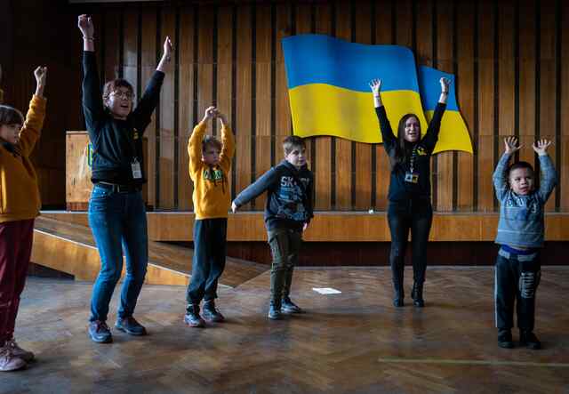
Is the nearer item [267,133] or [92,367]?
[92,367]

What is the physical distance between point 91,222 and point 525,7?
22.1 ft

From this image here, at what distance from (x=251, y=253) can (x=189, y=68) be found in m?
2.94

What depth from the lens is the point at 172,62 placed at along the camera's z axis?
295 inches

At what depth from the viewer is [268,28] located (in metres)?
7.34

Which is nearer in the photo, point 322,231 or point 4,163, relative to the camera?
point 4,163

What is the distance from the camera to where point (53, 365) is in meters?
2.23

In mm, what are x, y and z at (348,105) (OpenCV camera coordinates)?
(889, -1262, 7164)

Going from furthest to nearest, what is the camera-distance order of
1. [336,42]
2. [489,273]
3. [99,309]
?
[336,42] → [489,273] → [99,309]

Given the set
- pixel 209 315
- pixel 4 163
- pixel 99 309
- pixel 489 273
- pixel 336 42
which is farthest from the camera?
pixel 336 42

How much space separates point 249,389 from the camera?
194 centimetres

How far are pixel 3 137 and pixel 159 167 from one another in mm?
5271

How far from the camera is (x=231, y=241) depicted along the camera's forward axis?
6.18 meters

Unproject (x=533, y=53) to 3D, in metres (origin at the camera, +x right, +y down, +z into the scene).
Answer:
(3.38, -1.94, 7.05)

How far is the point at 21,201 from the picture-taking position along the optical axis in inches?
86.7

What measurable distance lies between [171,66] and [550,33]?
5265 millimetres

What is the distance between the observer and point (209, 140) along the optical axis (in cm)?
307

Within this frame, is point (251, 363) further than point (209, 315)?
No

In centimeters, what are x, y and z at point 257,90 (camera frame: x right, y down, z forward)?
(-38, -151, 737)

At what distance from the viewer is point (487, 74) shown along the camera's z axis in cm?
712

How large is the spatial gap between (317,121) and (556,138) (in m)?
3.23

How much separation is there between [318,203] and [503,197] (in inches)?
185

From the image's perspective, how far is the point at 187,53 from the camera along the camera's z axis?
24.3 feet
